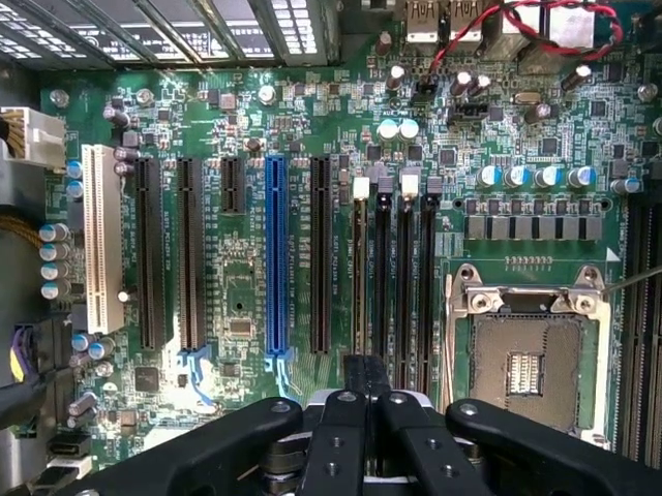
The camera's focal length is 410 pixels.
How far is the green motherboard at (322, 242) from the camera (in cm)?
19.2
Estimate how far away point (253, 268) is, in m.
0.193
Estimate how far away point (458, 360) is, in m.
0.191
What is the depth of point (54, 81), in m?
0.191
